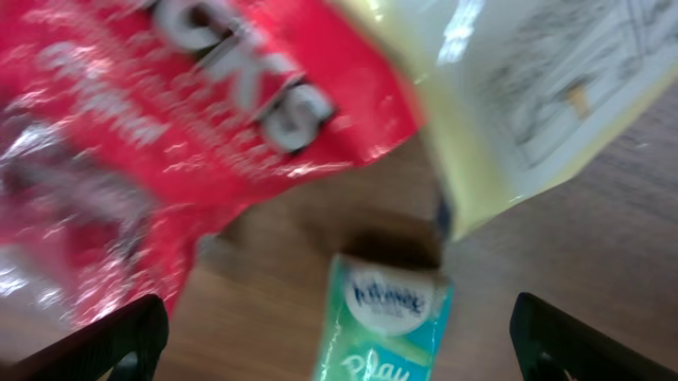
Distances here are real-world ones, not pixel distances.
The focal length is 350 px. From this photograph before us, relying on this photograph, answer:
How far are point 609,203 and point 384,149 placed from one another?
0.099 metres

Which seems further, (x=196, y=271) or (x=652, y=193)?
(x=196, y=271)

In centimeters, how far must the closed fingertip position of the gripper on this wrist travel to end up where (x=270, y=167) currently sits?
4.5

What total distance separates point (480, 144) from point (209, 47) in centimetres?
7.0

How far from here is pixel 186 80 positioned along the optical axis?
8.6 cm

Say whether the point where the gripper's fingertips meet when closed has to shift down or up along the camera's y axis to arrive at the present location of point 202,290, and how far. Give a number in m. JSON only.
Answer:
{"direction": "down", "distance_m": 0.022}

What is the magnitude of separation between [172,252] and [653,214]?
0.185 m

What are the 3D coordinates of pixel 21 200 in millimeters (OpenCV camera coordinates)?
(-93, 3, 100)

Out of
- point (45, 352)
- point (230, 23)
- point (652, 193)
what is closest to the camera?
point (45, 352)

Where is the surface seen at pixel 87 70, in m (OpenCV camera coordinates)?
(-0.059, -0.029, 0.080)

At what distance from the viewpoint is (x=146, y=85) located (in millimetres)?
83

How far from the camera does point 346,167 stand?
4.12 inches

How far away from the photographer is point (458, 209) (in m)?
0.081

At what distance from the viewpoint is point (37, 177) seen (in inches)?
3.77

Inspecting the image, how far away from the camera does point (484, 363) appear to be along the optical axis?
0.207 m

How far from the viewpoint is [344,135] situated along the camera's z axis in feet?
0.328

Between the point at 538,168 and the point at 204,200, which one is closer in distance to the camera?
the point at 538,168

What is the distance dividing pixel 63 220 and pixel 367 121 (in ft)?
0.324

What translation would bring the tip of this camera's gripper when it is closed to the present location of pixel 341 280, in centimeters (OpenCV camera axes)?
(0.2, 0.6, 5.9)

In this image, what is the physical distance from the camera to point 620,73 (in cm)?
7.2

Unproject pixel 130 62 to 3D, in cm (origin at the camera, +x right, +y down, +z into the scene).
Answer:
(-5.0, -3.1, 8.2)

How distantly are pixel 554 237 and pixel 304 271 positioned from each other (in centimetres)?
11.4

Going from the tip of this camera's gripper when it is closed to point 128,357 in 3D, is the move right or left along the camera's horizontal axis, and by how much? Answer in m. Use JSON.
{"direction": "left", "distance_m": 0.049}

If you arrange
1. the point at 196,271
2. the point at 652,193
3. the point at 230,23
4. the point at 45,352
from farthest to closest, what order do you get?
1. the point at 196,271
2. the point at 652,193
3. the point at 230,23
4. the point at 45,352

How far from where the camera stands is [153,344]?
9.0cm

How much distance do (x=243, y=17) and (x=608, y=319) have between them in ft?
0.693
